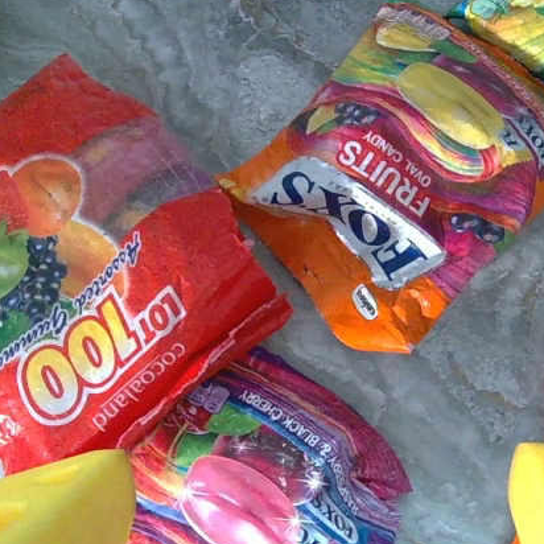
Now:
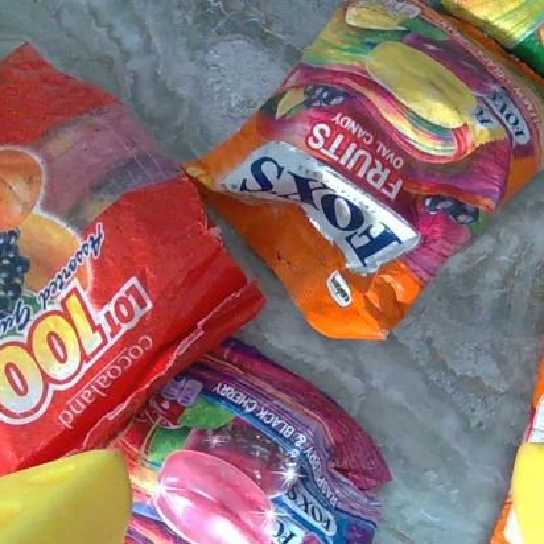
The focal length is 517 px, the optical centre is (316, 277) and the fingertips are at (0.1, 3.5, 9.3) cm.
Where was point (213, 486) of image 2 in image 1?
[238, 492]
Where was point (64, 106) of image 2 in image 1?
[102, 117]
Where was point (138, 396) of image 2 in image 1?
[169, 402]
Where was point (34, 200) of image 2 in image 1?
[73, 207]
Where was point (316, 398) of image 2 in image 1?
[339, 408]
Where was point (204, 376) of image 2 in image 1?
[230, 384]
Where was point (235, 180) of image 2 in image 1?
[266, 193]
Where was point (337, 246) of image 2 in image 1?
[363, 260]
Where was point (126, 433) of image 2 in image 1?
[152, 437]
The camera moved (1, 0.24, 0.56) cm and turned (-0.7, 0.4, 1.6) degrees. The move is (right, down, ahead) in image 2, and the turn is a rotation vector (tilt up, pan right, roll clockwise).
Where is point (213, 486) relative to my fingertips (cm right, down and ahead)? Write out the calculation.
Match in image 1: (238, 492)
Lens distortion: small
Without the rotation = (238, 492) rotated by (0.7, -0.4, -1.6) degrees = (241, 487)
Shift in x = 241 - 213 = 28 px
Pixels from centre = 241 - 316 = -75 px
Depth = (focal length * move right - pixels from centre * move ahead) / shift = (517 * 1 - (-75) * 0.56) / 28 = (517 - (-42)) / 28 = 559 / 28 = 20.0 cm
Right of the camera = (x - centre x) * depth / focal length = (213 - 316) * 20.0 / 517 = -4.0 cm
Down from the camera = (y - centre y) * depth / focal length = (486 - 277) * 20.0 / 517 = 8.1 cm
From the fingertips = (right, down, depth) - fingertips = (-4.0, 8.1, 20.0) - (0.1, 3.5, 9.3) = (-4.1, 4.6, 10.7) cm
Between the fingers? no
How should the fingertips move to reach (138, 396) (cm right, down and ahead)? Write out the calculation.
Match in image 1: (169, 402)
Lens distortion: small
Without the rotation = (169, 402) rotated by (0.7, -0.4, -1.6) degrees = (169, 400)
Shift in x = 169 - 138 = 31 px
Pixels from centre = 169 - 316 = -147 px
Depth = (focal length * move right - pixels from centre * move ahead) / shift = (517 * 1 - (-147) * 0.56) / 31 = (517 - (-82.32)) / 31 = 599.32 / 31 = 19.3 cm
Right of the camera = (x - centre x) * depth / focal length = (138 - 316) * 19.3 / 517 = -6.6 cm
Down from the camera = (y - centre y) * depth / focal length = (396 - 277) * 19.3 / 517 = 4.4 cm
From the fingertips = (right, down, depth) - fingertips = (-6.6, 4.4, 19.3) - (0.1, 3.5, 9.3) = (-6.7, 0.9, 10.0) cm
Between the fingers? no
